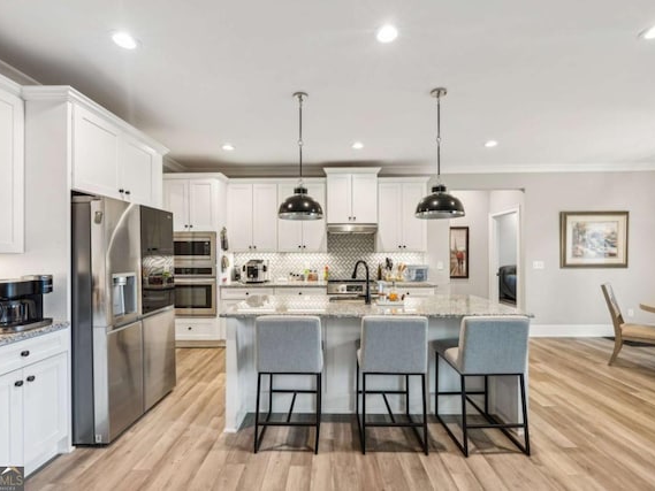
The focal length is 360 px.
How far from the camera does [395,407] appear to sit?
2.99 metres

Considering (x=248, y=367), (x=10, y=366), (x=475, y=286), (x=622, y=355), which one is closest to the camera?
(x=10, y=366)

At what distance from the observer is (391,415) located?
9.18ft

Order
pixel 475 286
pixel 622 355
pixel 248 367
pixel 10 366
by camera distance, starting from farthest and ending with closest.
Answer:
1. pixel 475 286
2. pixel 622 355
3. pixel 248 367
4. pixel 10 366

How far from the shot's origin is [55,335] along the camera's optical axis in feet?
7.40

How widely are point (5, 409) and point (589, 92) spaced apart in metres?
4.63

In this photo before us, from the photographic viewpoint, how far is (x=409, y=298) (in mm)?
3623

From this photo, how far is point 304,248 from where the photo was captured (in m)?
5.36

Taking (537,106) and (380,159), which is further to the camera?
(380,159)

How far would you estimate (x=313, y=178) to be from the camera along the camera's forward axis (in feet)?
17.5

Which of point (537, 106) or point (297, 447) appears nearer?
point (297, 447)

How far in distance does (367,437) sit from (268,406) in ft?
2.82

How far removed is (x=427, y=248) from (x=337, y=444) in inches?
145

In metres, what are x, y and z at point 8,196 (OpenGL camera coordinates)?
(-1.99, 0.31, -2.19)

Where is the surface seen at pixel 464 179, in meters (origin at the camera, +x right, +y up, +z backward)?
(2.13, 1.02, -5.64)

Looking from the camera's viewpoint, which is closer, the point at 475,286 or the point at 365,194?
the point at 365,194

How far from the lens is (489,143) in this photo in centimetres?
445

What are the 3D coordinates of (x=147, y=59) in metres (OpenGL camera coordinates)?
(-1.22, 1.27, -2.41)

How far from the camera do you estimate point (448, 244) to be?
5678 mm

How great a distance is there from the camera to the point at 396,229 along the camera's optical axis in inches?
211

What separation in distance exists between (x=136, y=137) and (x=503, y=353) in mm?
3365

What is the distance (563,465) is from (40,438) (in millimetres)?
3266

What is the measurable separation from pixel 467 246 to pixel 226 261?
4.73 metres
